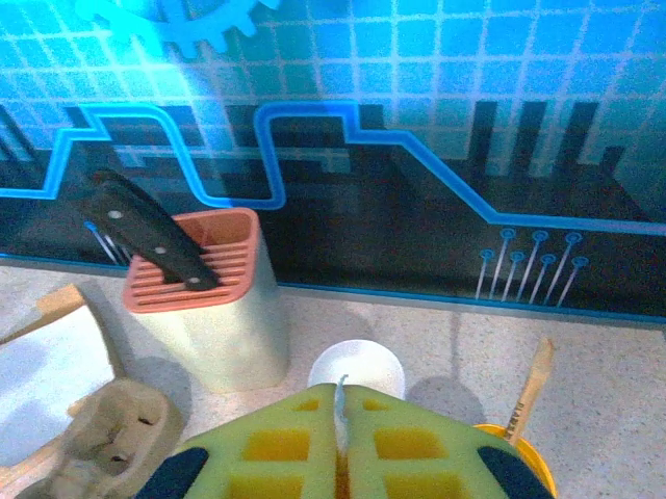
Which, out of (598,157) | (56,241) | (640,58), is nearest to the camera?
(640,58)

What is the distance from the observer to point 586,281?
0.53 meters

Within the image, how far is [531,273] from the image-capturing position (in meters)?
0.54

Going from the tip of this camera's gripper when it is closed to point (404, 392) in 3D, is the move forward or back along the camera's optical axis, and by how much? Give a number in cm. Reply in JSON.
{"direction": "forward", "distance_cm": 26.7}

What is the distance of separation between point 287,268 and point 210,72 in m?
0.31

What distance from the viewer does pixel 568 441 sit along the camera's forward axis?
17.55 inches

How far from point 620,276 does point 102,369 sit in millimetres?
697

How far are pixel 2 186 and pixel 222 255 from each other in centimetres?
47.3

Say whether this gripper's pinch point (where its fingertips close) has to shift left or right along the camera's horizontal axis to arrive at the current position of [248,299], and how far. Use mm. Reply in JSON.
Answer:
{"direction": "left", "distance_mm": 84}

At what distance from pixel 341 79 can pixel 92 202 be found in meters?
0.25

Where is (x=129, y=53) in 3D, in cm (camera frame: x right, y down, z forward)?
(-21.6, -21.1, 42.4)

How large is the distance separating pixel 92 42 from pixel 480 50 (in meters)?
0.39

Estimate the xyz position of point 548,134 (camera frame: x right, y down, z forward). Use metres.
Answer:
(0.209, -0.116, 0.394)

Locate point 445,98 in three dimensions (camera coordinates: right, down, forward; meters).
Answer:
(0.107, -0.150, 0.391)

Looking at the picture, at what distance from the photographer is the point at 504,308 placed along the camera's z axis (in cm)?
58.0

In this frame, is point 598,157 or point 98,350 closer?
point 598,157

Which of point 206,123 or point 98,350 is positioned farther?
point 98,350

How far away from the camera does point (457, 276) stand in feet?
1.87

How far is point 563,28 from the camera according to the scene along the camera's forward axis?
1.077ft

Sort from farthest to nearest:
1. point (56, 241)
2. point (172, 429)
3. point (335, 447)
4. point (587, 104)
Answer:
point (56, 241) → point (172, 429) → point (587, 104) → point (335, 447)

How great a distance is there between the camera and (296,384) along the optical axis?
20.77 inches

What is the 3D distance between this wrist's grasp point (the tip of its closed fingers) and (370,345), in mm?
308

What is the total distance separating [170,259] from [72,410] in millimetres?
283

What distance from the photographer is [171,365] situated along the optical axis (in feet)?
1.86

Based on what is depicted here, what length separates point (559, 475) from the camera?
42.5 cm

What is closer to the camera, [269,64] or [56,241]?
[269,64]

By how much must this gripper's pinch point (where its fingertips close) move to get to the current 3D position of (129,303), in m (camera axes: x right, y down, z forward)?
(-0.197, 0.013, 0.294)
